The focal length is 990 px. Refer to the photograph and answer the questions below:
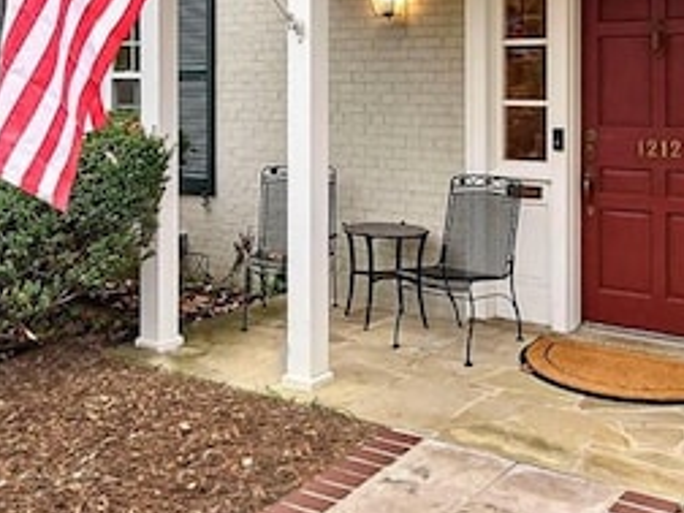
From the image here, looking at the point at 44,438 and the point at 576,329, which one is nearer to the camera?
the point at 44,438

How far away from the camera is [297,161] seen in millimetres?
5104

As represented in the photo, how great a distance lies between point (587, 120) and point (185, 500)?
11.6ft

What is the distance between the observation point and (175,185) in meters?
5.94

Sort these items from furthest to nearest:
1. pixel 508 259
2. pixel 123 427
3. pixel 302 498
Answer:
pixel 508 259
pixel 123 427
pixel 302 498

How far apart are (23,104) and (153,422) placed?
1744mm

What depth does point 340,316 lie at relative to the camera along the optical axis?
679 cm

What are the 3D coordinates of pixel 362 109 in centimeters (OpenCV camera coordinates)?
(15, -102, 687)

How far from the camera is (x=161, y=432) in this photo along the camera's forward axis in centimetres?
453

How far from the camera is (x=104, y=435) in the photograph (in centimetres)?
453

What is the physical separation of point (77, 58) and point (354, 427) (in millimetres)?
2016

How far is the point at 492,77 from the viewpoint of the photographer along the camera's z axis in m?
6.27

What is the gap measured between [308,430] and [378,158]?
9.21ft

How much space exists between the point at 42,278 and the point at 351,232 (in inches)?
79.6

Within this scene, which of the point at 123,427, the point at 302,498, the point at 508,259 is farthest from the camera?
the point at 508,259

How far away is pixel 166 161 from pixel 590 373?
2695 millimetres

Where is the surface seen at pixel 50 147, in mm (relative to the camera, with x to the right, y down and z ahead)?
(-1021, -382, 3524)

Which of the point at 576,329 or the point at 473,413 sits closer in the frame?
the point at 473,413

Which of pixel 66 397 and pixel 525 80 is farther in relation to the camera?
pixel 525 80

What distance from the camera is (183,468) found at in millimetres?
4155

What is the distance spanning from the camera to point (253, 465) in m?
4.15

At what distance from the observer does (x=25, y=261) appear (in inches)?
210

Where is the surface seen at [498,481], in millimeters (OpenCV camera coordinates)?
(624, 896, 3922)
